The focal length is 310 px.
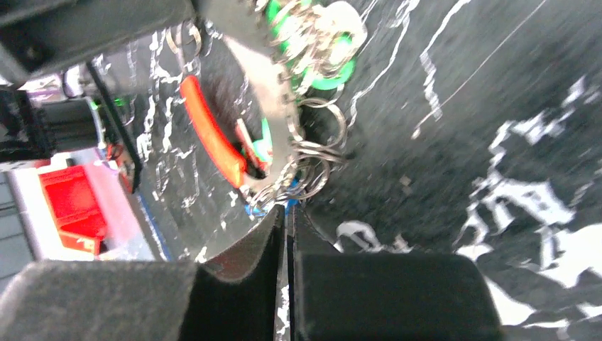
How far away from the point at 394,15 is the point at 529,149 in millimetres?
57

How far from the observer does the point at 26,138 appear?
1.040ft

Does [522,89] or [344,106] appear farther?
[344,106]

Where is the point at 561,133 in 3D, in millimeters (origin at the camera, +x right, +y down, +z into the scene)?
(65, -10, 76)

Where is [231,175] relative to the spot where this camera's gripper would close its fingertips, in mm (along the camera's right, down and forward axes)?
(-32, -16, 25)

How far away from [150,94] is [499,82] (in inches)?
10.39

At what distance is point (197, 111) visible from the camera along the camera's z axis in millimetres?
187

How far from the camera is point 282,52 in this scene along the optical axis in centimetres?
12.4

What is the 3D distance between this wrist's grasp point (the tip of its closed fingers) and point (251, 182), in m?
0.030

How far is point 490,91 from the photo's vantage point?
3.35 inches

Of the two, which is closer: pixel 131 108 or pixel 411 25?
pixel 411 25

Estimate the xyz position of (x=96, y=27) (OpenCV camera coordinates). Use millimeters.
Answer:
(-95, -67, 140)

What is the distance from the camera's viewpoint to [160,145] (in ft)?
0.919

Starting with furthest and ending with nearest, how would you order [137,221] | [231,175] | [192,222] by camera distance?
[137,221]
[192,222]
[231,175]

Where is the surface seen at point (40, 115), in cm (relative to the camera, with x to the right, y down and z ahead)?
(-29.1, -6.5, 33.8)

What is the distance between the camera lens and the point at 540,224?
0.277ft

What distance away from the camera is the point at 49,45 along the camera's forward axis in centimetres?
13.9

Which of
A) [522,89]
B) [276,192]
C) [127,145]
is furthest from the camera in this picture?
[127,145]

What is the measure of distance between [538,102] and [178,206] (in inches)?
11.00

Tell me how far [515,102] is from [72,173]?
2.518ft

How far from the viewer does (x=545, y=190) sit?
0.082m

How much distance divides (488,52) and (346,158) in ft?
0.203

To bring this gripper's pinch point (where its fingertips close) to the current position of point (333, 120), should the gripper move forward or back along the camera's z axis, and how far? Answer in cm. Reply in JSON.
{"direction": "back", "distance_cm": 2.2}

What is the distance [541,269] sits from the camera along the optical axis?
0.087 meters

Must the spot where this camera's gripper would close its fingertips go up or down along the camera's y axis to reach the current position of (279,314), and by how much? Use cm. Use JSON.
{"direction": "down", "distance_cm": 7.5}

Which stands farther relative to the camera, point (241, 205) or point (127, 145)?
point (127, 145)

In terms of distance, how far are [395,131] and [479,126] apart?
27 mm
